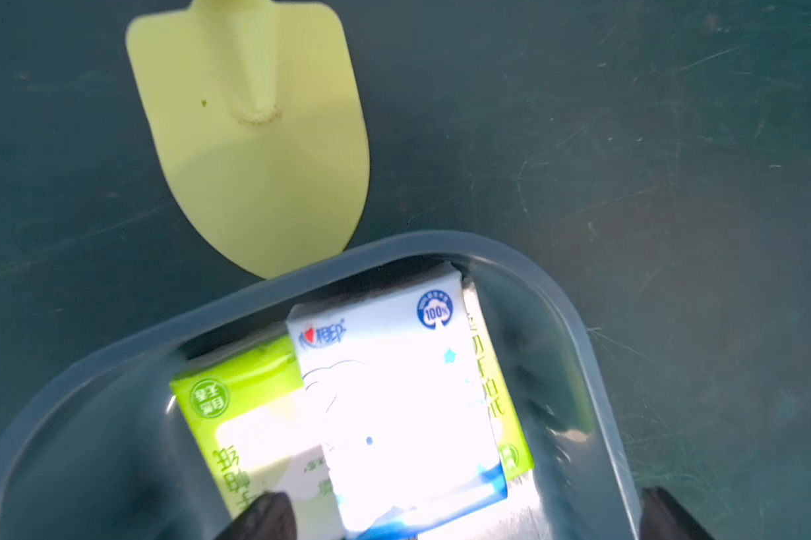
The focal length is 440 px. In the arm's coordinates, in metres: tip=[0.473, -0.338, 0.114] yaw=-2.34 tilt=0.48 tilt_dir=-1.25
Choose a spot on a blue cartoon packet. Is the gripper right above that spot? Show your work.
Blue cartoon packet: at (393, 395)
Spot straight below the gripper: (436, 411)
Error right in the picture ≈ -0.013 m
Error up in the picture ≈ 0.007 m
Picture right, in the arm's axes = (cos(yaw), sin(yaw)) = (cos(-2.34), sin(-2.34)) = (-0.696, -0.718)
Picture up, in the arm's axes = (-sin(yaw), cos(yaw)) = (0.718, -0.696)
Move = error right · picture right + error up · picture up = -0.013 · (-0.696, -0.718) + 0.007 · (0.718, -0.696) = (0.014, 0.004) m
Goal = tip + move = (0.473, -0.338) + (0.014, 0.004) = (0.487, -0.334) m
Distance to move = √(0.014² + 0.004²) = 0.015 m
Lined up (within 0.02 m)? 0.015 < 0.02, so yes
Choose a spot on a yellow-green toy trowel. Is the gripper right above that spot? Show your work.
Yellow-green toy trowel: at (240, 62)
Spot straight below the gripper: (436, 411)
Error right in the picture ≈ -0.061 m
Error up in the picture ≈ 0.105 m
Picture right, in the arm's axes = (cos(yaw), sin(yaw)) = (cos(-2.34), sin(-2.34)) = (-0.696, -0.718)
Picture up, in the arm's axes = (-sin(yaw), cos(yaw)) = (0.718, -0.696)
Move = error right · picture right + error up · picture up = -0.061 · (-0.696, -0.718) + 0.105 · (0.718, -0.696) = (0.118, -0.029) m
Goal = tip + move = (0.473, -0.338) + (0.118, -0.029) = (0.591, -0.367) m
Distance to move = √(0.118² + (-0.029)²) = 0.122 m
Lined up (within 0.02 m)? 0.122 ≥ 0.02, so no
